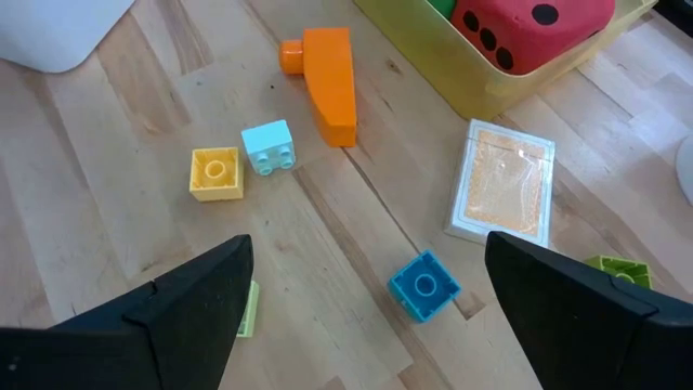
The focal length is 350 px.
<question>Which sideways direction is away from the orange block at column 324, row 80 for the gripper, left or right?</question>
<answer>right</answer>
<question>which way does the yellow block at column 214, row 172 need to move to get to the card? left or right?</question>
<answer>right</answer>
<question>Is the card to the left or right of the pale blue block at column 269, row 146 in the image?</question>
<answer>right</answer>
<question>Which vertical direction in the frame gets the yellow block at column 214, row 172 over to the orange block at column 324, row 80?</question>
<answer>up</answer>
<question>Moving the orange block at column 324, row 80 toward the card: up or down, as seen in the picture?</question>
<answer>down</answer>
